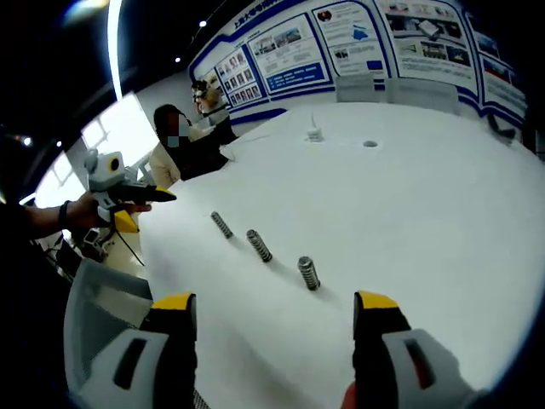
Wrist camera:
From the camera, how far is the point at [209, 181] in m?

0.560

From the camera, how far is the point at [198, 317] in m?

0.208

From the camera, how far is the point at [410, 298] in m?

0.137

From the camera, how far is the point at [260, 241] in m?

0.228

